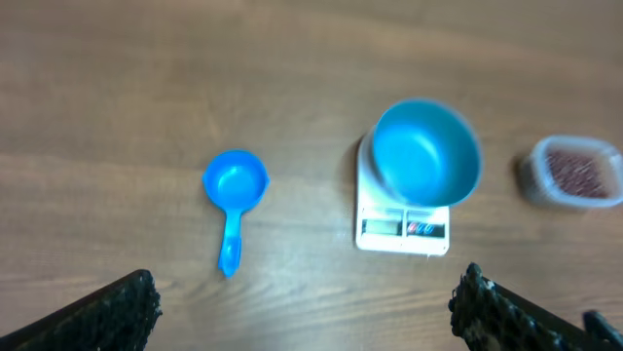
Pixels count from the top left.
### How far must the arm move sideways so the gripper is aligned with the scale located at column 405, row 228? No need to be exact. Answer in a sentence.
Taken left-right from the claw, the scale located at column 405, row 228 is located 6 inches right.

### Is the separation between the blue scoop located at column 237, row 179 and the tool tip below 30 inches? Answer yes or no.
Yes.

### Forward distance along the approach axis, fingertips to the scale located at column 405, row 228? No need to be exact. Answer in a sentence.
For the fingertips to be even with the scale located at column 405, row 228, the arm must advance 14 inches.

